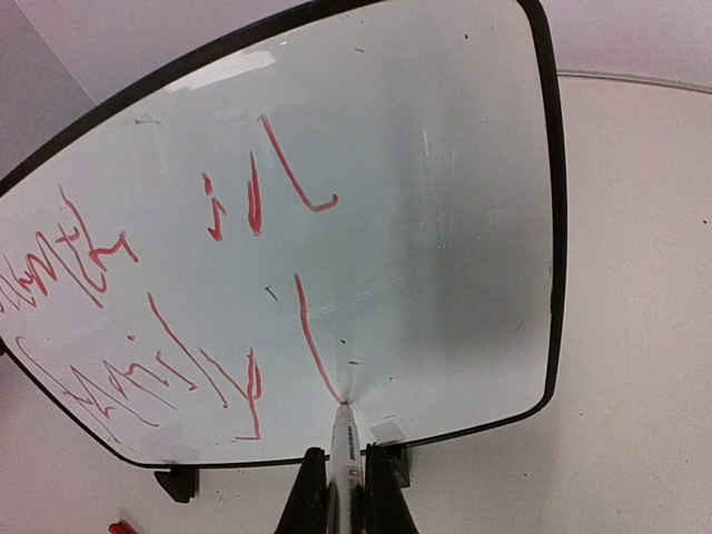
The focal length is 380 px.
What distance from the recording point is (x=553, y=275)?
0.132 m

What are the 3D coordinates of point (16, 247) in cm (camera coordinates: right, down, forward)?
(-14.5, -0.9, 12.3)

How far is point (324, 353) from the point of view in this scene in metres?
0.154

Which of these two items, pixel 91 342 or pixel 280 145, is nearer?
pixel 280 145

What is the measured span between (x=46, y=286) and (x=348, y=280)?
0.137m

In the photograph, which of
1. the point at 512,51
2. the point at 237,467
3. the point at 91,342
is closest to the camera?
the point at 512,51

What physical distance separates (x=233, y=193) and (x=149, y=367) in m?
0.106

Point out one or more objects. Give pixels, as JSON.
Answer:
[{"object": "marker", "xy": [345, 441]}]

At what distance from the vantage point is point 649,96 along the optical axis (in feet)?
0.988

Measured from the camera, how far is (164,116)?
9.6cm

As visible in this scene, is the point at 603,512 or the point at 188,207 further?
the point at 603,512

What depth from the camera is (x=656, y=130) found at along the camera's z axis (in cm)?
27.6

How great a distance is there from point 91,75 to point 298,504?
80.3 centimetres

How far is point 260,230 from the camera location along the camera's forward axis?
120mm

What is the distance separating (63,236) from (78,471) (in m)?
0.294

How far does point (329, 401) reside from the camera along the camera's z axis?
0.567 feet

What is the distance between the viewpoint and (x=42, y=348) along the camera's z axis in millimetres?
160

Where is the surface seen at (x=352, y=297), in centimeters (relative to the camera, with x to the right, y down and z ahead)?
(0.1, 1.1, 13.7)
